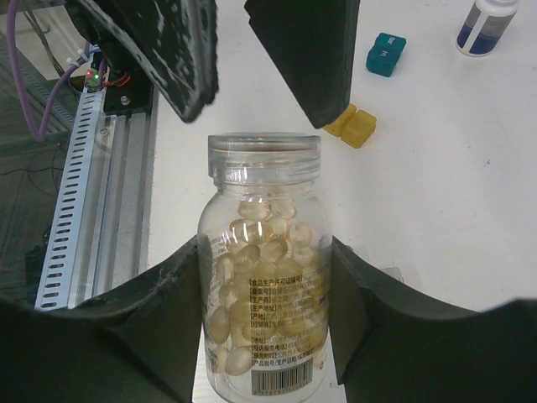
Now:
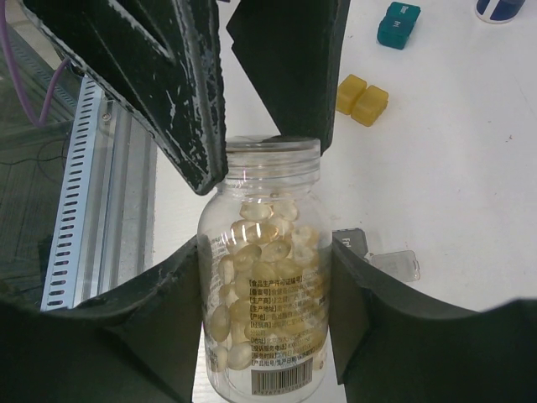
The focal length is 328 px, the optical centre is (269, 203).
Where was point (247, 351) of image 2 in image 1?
[246, 356]
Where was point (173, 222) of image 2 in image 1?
[168, 237]
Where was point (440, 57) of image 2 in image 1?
[424, 85]
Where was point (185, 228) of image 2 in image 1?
[180, 243]
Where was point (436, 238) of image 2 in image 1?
[420, 255]
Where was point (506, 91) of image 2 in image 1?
[484, 119]
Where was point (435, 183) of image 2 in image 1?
[419, 203]
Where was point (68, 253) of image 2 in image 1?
[61, 265]
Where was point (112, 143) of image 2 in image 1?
[109, 159]
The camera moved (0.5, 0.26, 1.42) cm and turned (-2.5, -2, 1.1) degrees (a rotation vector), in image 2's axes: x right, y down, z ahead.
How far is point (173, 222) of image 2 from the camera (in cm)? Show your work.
Same point in image 1: (168, 237)
Lens distortion: small
Without the rotation = (168, 237) rotated by (2.5, 2, -1.1) degrees = (181, 224)
Shift in x = 181 - 173 = 8 px, too small to triangulate
Depth ≈ 37.1 cm
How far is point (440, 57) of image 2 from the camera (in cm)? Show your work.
Same point in image 1: (424, 85)
Lens distortion: small
Without the rotation = (424, 85) rotated by (2.5, 2, -1.1) degrees = (439, 63)
Shift in y = 63 - 57 = 6 px, too small to triangulate
Depth ≈ 41.5 cm
